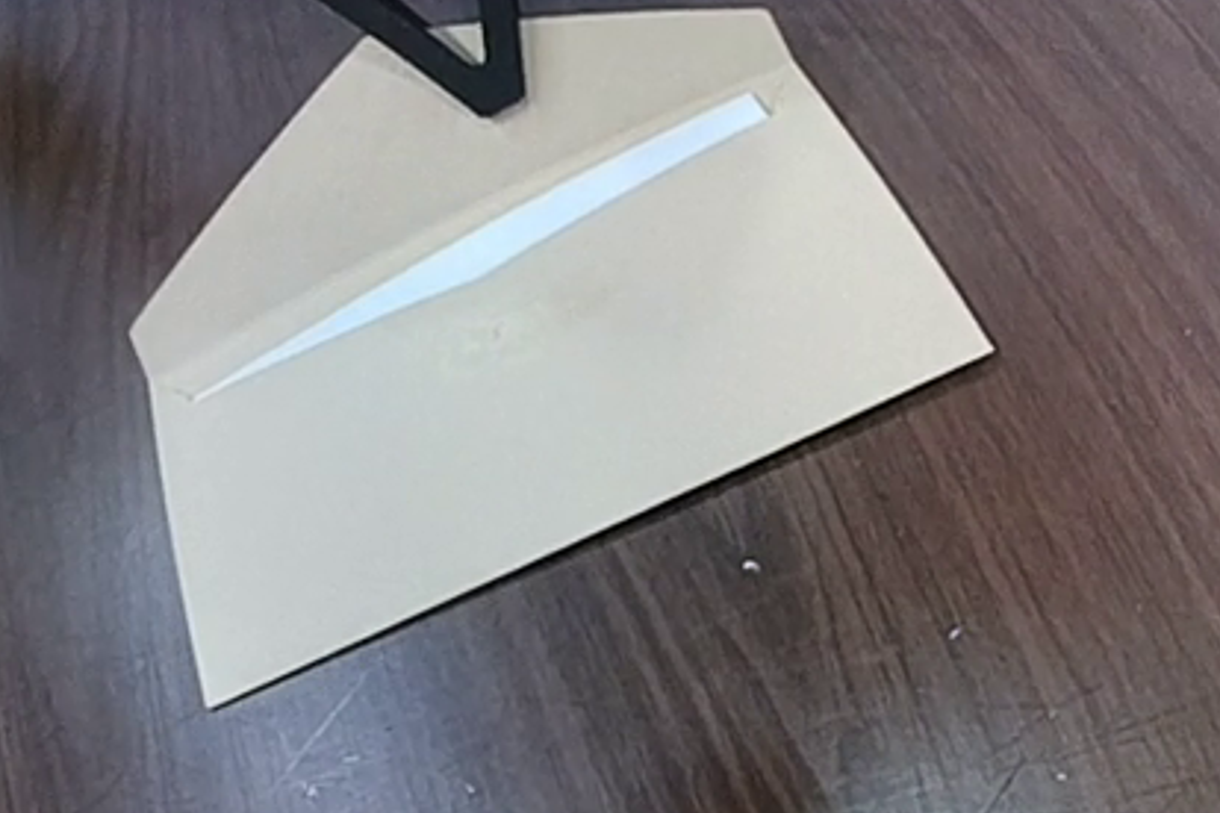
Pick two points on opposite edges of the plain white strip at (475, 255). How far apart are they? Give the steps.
Real size ≈ 15.8 cm
Edges: (285, 361), (757, 99)
Size in pixels = √((757 − 285)² + (361 − 99)²) = 540 px
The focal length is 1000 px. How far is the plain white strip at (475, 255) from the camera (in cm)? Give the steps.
Depth = focal length × real size / size in pixels = 1000 × 15.8 / 540 = 29.3 cm
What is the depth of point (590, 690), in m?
0.23
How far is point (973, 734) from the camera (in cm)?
20.4
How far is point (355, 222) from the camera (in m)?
0.28
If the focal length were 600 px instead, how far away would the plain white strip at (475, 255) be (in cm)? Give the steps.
Depth = focal length × real size / size in pixels = 600 × 15.8 / 540 = 17.6 cm
